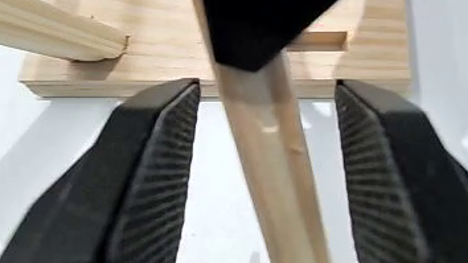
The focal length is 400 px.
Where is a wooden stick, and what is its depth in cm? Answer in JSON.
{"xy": [261, 105], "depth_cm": 9.4}
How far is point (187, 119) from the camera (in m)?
0.090
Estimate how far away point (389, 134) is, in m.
0.068
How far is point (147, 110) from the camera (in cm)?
7.5
